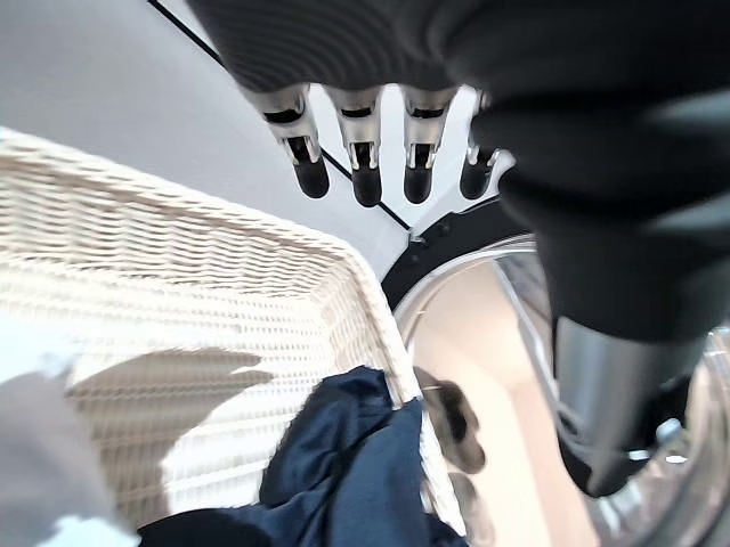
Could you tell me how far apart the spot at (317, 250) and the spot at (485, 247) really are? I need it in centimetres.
18.9
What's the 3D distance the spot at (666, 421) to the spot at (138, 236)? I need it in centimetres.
27.3
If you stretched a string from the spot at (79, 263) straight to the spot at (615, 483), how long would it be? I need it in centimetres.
29.4
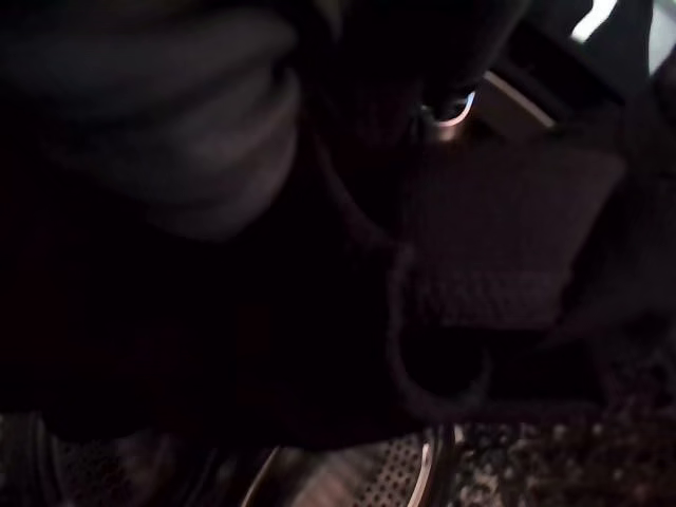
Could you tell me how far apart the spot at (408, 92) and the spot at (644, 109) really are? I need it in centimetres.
5.7
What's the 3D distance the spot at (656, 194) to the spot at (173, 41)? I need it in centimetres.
8.6
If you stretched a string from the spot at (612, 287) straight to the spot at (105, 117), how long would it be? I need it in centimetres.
9.6
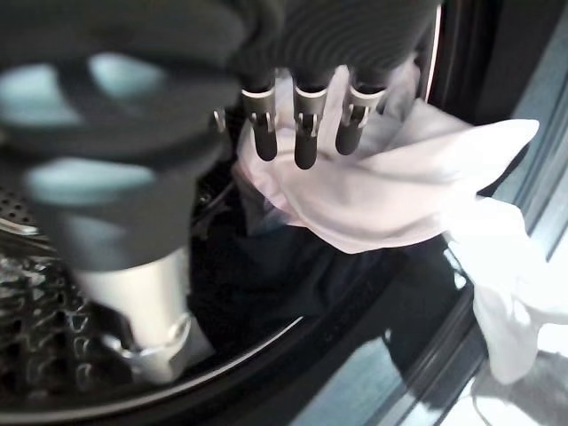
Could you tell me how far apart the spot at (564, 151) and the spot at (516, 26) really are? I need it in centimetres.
9.6
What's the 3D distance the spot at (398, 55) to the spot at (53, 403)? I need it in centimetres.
18.7
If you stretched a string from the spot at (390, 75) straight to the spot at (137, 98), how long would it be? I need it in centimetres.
8.5
